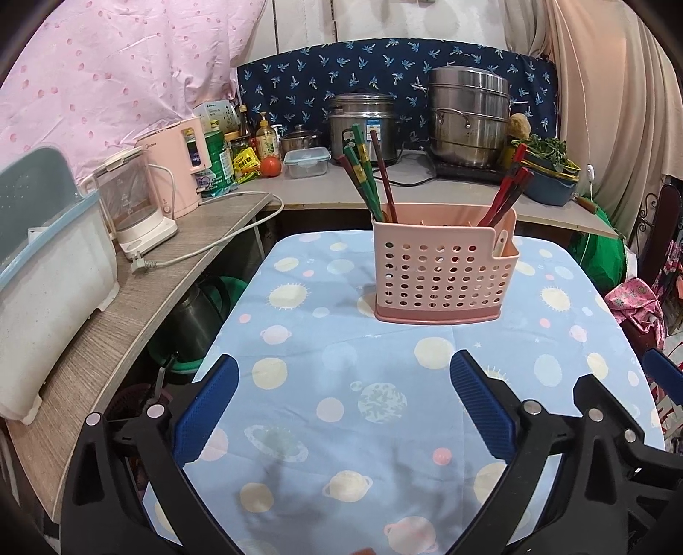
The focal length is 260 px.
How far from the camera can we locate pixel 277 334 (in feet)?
1.147

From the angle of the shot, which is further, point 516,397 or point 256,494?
point 256,494

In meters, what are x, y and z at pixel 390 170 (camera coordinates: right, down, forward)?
(0.159, -0.352, 0.811)

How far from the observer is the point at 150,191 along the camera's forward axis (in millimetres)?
458

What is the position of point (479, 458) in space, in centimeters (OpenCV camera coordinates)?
(13.6, 18.0, 18.7)

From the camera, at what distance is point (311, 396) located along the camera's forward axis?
271 mm

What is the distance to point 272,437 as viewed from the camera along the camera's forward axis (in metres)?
0.232

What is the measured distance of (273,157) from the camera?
0.826 metres

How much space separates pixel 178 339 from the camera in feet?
1.692

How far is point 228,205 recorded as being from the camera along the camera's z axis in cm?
59.4

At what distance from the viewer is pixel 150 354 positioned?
0.504m

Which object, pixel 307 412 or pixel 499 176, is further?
pixel 499 176

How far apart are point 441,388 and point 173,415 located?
0.271m

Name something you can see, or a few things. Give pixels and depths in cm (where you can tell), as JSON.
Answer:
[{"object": "white bin", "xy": [47, 273]}, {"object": "glass kettle", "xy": [132, 205]}, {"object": "wooden counter", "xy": [141, 308], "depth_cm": 30.7}, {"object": "blue planet-print tablecloth", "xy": [342, 410], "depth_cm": 25.5}, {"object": "steel steamer", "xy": [468, 120], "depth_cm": 59.0}, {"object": "rice cooker", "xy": [363, 124]}]

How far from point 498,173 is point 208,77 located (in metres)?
1.147

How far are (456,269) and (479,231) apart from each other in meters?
0.056

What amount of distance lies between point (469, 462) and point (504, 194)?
0.889 feet

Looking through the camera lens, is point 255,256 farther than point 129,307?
Yes
